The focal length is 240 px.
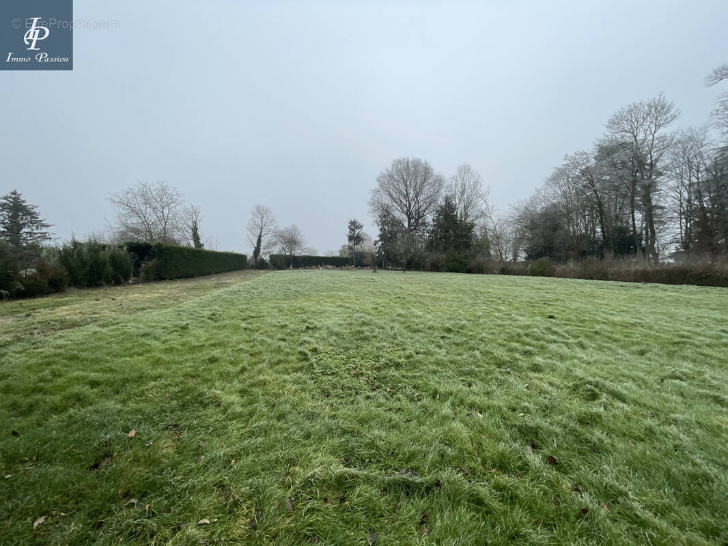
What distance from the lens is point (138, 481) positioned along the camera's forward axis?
164 centimetres

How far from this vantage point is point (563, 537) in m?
1.37

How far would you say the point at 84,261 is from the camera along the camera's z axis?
938cm

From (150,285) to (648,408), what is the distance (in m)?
15.2

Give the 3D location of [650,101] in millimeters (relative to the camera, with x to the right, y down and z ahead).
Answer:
(20405, -12233, 17250)

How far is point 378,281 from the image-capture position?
13852 mm

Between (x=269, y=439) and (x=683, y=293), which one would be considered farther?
(x=683, y=293)

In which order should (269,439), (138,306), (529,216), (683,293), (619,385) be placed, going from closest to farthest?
(269,439) → (619,385) → (138,306) → (683,293) → (529,216)

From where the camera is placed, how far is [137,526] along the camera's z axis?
1.38 metres

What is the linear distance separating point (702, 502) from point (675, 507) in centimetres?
21

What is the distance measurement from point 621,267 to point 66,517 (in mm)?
22282

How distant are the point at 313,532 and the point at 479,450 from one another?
4.55ft

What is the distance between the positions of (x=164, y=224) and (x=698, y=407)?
30.2 meters

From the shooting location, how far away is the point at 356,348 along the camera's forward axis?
13.5 feet

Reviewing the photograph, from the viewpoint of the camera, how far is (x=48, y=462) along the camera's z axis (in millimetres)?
1736

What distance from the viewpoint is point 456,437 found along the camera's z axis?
213 centimetres

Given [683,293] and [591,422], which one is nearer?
[591,422]

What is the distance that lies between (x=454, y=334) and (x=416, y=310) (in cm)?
167

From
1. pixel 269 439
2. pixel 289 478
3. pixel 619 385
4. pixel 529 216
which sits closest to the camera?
pixel 289 478

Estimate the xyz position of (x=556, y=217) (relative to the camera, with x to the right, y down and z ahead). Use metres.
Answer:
(18.36, -5.30, 23.05)

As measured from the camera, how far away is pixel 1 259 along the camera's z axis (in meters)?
6.99

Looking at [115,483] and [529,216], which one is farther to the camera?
[529,216]

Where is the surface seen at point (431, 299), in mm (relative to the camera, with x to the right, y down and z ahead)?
(2216, 880, 7898)
